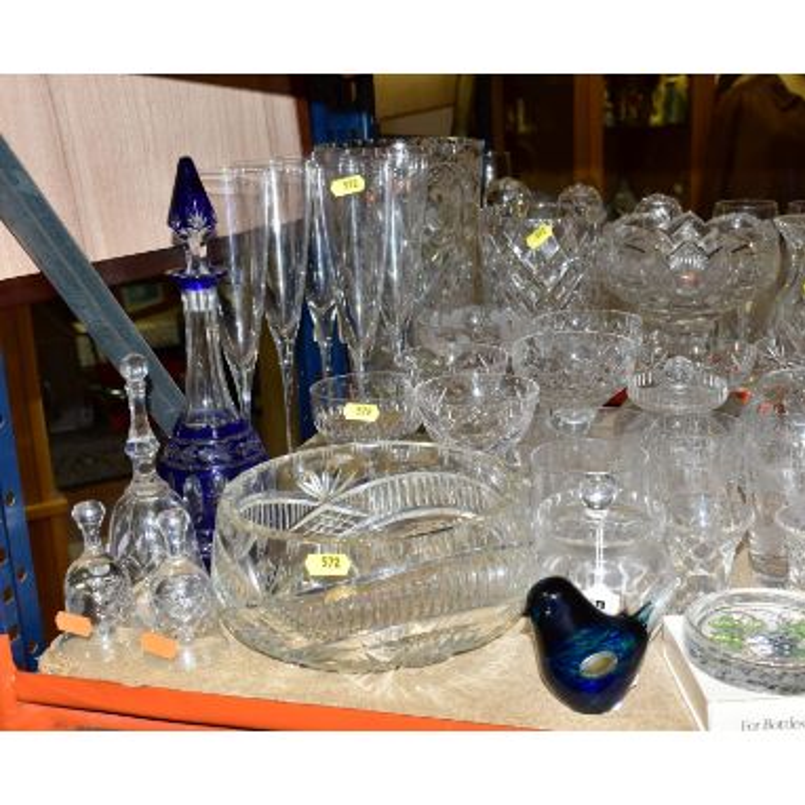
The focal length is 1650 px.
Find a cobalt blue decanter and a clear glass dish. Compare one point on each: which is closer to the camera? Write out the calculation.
Cobalt blue decanter: pixel (205, 380), depth: about 138.7 cm
Clear glass dish: pixel (374, 553), depth: about 119.1 cm
Depths: 119.1 < 138.7
Closer to the camera: clear glass dish
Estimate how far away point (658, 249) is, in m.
1.690
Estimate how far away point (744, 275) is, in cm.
166.7
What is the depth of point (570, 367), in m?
1.544
